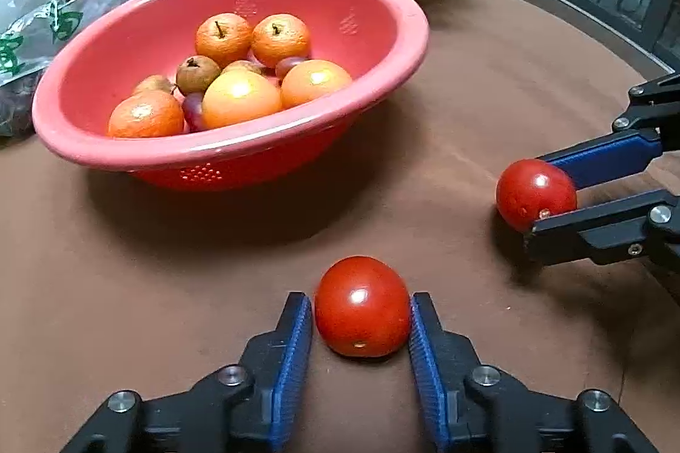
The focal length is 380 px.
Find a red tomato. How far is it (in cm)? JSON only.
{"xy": [361, 296], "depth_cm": 10.7}
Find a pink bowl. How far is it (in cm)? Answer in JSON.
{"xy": [364, 25], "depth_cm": 19.7}
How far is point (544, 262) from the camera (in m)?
0.120
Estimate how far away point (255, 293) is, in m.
0.133
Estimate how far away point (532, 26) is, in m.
0.305
